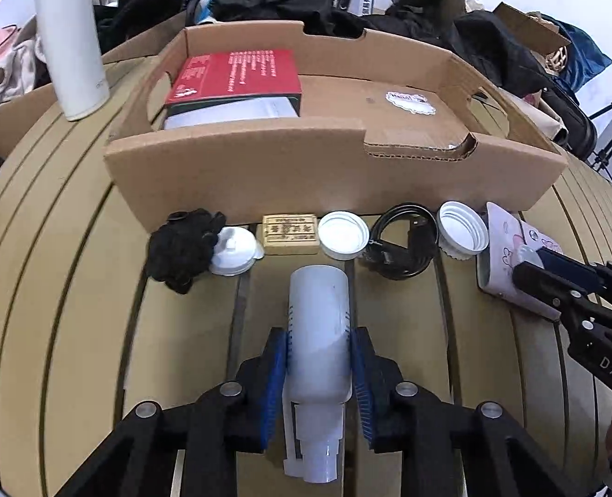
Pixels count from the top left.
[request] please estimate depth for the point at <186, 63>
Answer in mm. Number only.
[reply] 212
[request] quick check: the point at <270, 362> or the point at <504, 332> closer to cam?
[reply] point at <270, 362>
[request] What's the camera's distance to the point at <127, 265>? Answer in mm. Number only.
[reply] 146
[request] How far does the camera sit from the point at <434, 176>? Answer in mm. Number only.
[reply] 154
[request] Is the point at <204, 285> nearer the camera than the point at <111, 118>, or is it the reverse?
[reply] point at <204, 285>
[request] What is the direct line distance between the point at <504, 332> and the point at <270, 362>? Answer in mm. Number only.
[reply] 153
